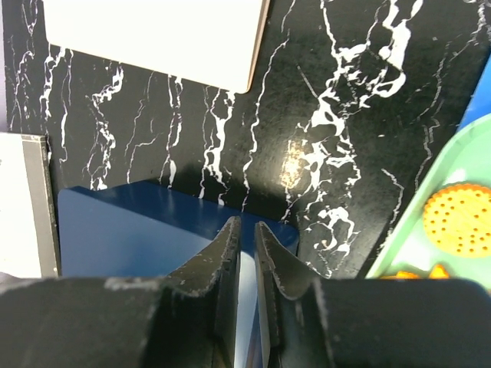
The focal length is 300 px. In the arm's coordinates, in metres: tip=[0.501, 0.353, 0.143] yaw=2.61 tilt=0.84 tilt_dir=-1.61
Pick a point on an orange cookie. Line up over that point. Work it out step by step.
Orange cookie: at (457, 211)
Spot straight below the gripper: (316, 189)
Offset right in the picture ≈ 0.100 m
Offset up in the picture ≈ -0.004 m
Picture right, in the arm's axes = (cos(yaw), sin(yaw)) = (cos(2.61), sin(2.61)) = (-0.862, 0.507)
Picture up, in the arm's axes = (-sin(yaw), cos(yaw)) = (-0.507, -0.862)
Move = offset right × picture right + offset up × picture up = 0.100 × (-0.862, 0.507) + (-0.004) × (-0.507, -0.862) = (-0.084, 0.054) m
Target = tip + move = (0.501, 0.353) + (-0.084, 0.054) = (0.417, 0.407) m
Length of the move = √((-0.084)² + 0.054²) = 0.100 m
Lined up before the move (within 0.02 m)? 0.100 ≥ 0.02, so no
